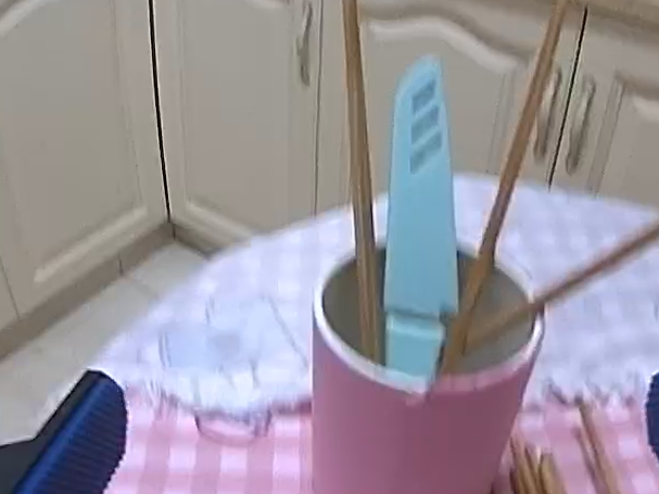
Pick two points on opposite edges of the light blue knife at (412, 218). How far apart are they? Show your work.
True span ~ 2.6 cm
Endpoints: (386, 218), (455, 219)
Span in the image = sqrt((455 - 386)**2 + (219 - 218)**2) = 69 px
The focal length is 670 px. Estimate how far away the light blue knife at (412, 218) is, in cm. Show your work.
Depth = focal length * true span / span in the image = 670 * 2.6 / 69 = 25.2 cm
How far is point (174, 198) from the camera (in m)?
1.458
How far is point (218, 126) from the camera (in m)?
1.268
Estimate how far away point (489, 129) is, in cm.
96.7
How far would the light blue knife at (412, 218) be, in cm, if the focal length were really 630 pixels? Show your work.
Depth = focal length * true span / span in the image = 630 * 2.6 / 69 = 23.7 cm
